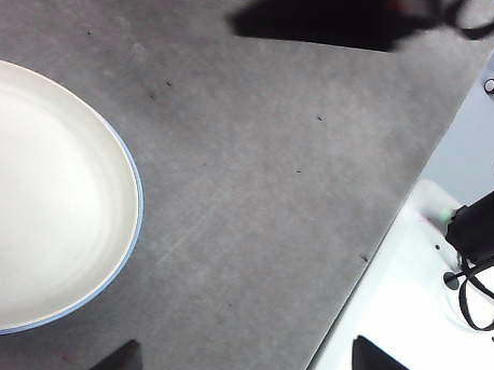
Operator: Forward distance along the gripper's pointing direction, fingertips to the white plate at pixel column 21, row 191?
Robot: about 230 mm
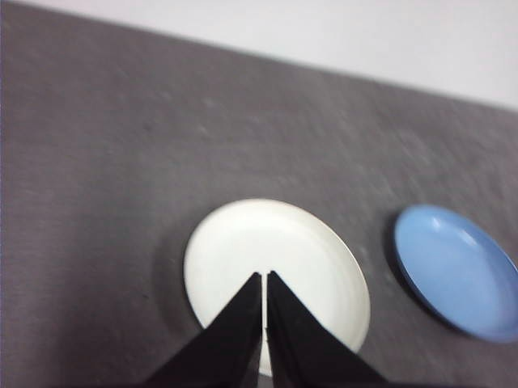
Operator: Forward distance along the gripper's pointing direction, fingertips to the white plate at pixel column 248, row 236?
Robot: about 279 mm
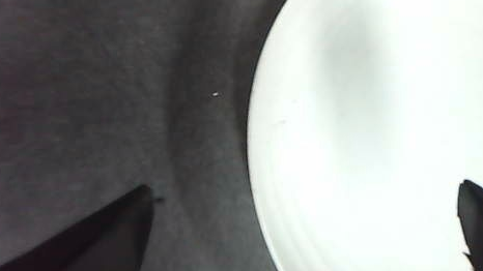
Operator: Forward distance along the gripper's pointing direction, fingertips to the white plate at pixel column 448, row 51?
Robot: about 113 mm
